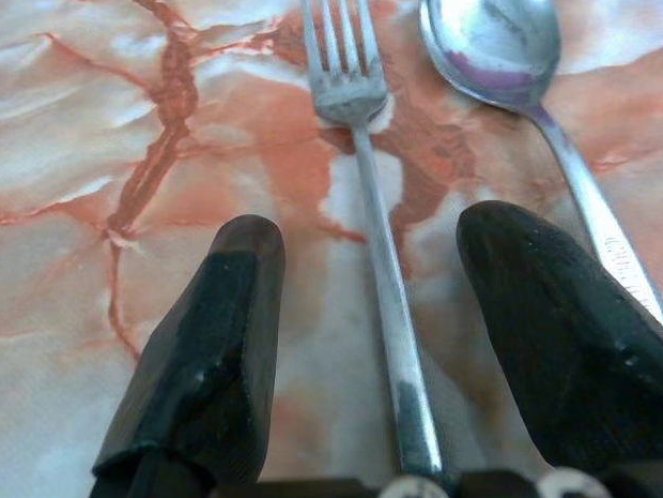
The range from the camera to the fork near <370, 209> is 11.4 centimetres.
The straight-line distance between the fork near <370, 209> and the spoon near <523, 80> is 5.9 centimetres.
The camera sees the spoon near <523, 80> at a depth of 12.3 centimetres.
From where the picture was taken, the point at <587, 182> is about 10.6 centimetres away.
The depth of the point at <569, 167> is 11.0 centimetres.
